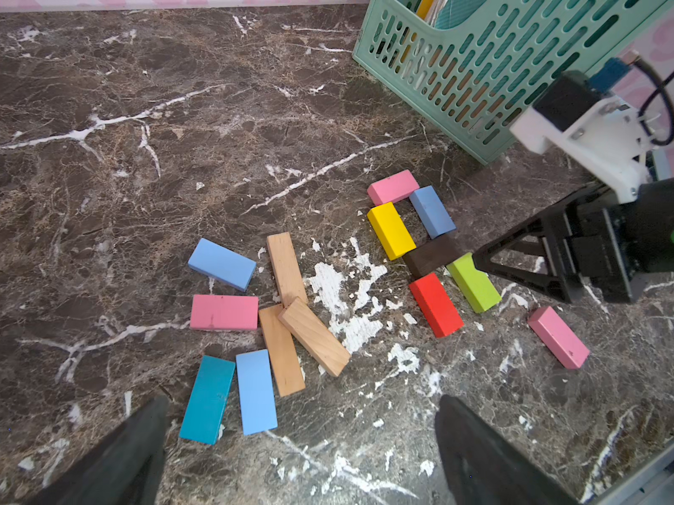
Edge to edge, the light blue block located at <212, 260> spans 1.2 inches.
Measured in 3D, the distance from the light blue block located at <212, 260> to the pink block located at <546, 323> is 14.7 inches.
The overall length of the light blue block located at <212, 260> works out to 2.4 inches.
